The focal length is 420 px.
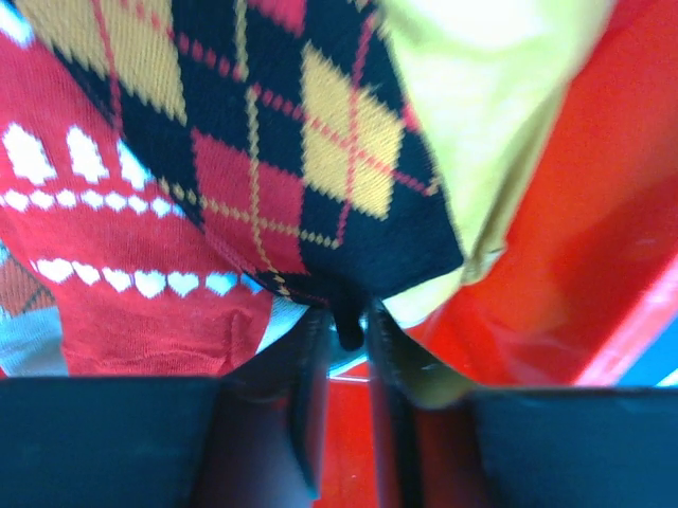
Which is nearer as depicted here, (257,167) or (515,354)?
(257,167)

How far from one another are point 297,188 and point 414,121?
42 mm

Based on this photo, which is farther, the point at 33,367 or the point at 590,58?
the point at 33,367

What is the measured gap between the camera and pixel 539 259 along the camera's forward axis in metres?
0.14

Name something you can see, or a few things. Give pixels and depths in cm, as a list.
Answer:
- black argyle sock (307, 159): 12.1 cm
- red bin (572, 265): 13.4 cm

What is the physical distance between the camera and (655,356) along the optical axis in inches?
9.19

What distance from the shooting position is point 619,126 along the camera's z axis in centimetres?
11.9

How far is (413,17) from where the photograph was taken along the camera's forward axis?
0.11 meters

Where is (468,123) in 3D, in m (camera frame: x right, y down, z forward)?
(0.040, -0.042, 0.132)

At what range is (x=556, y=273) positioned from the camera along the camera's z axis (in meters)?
0.14

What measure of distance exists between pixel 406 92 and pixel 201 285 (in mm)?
85

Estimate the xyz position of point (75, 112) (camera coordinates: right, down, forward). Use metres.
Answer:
(-0.067, -0.035, 0.102)

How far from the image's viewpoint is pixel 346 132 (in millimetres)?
121

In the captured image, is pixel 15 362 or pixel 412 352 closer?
pixel 412 352

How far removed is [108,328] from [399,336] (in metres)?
0.10

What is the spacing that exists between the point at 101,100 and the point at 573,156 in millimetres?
137

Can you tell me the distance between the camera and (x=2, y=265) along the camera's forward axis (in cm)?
15.4

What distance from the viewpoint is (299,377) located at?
7.9 cm
